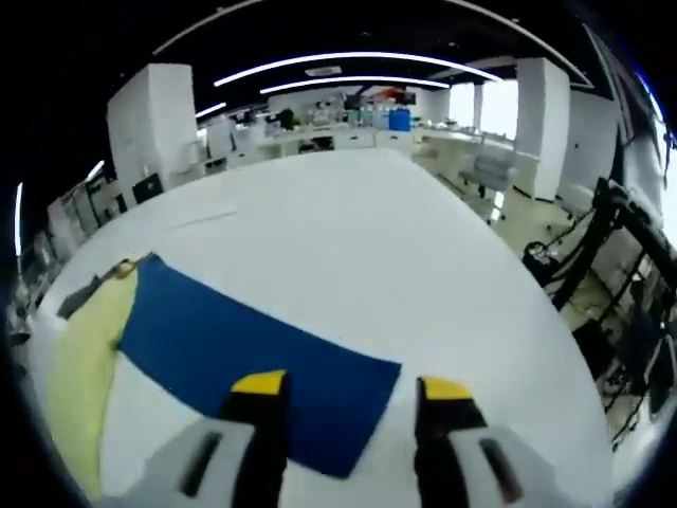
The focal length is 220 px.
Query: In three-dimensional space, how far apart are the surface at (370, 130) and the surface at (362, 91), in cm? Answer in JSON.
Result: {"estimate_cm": 426.8}
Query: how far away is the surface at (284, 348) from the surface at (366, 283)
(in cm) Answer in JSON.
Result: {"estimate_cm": 9.0}
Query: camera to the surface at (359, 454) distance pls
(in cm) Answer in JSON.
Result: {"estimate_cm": 9.6}
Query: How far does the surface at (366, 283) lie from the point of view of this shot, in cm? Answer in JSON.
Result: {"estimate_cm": 19.6}
